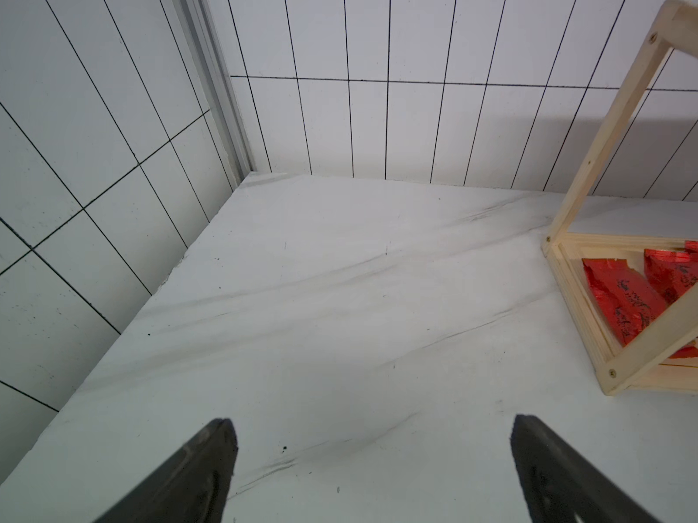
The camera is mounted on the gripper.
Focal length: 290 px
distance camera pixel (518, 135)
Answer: It's 401 mm away.
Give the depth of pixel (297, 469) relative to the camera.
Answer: About 218 mm from the camera.
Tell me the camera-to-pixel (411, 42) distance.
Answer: It's about 349 mm away.
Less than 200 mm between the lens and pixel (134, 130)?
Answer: Nope
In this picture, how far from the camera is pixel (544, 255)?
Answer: Looks like 353 mm.
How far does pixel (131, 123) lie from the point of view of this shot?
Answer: Somewhere near 364 mm.
